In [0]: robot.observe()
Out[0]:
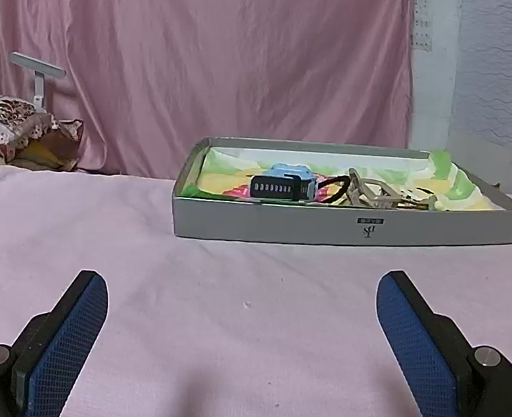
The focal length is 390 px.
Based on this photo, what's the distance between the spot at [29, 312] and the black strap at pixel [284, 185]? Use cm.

Close to 21.7 cm.

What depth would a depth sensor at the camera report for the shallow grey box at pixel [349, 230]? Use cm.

Its depth is about 31.8 cm.

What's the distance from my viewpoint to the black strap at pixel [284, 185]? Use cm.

Approximately 31.7 cm.

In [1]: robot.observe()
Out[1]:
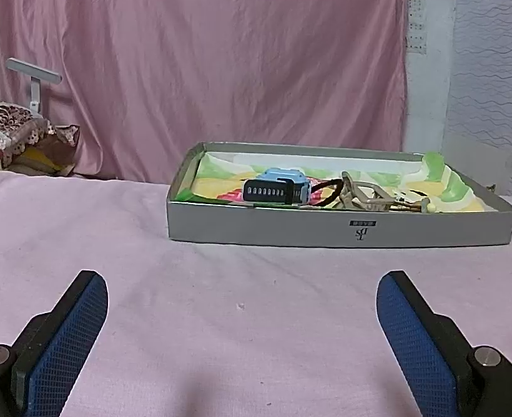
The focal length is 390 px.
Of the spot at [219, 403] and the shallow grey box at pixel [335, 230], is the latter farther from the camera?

yes

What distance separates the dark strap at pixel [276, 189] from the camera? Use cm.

32.3 cm, roughly.

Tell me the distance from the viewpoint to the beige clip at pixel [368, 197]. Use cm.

That's 35.8 cm.

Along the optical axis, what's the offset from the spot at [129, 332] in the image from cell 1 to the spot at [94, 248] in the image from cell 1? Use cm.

8.4 cm farther.

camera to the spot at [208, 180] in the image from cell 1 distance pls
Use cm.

Approximately 47.7 cm.

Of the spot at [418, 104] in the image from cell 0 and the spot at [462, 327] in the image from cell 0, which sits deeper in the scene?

My answer is the spot at [418, 104] in the image from cell 0.

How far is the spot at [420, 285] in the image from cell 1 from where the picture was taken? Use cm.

That's 27.8 cm.

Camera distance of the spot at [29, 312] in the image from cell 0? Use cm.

Somewhere near 20.2 cm.

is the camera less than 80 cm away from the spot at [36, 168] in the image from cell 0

no

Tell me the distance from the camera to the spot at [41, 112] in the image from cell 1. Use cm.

126.1 cm, roughly.

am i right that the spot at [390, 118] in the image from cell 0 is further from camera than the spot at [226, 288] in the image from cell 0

yes

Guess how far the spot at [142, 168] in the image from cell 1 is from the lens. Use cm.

About 138.9 cm from the camera.

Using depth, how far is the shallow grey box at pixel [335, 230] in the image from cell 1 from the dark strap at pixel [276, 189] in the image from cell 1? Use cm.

~6.1 cm

